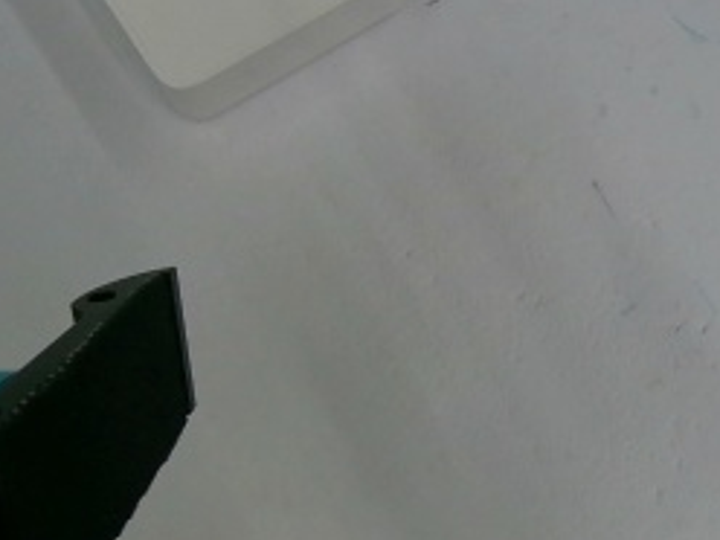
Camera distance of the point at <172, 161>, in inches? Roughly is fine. 8 in
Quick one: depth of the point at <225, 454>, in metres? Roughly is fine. 0.20 m
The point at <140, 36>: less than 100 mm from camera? No
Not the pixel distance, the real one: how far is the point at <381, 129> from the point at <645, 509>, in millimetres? 156 mm
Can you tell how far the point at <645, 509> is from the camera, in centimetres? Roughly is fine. 21 cm
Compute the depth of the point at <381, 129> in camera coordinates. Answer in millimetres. 208 mm
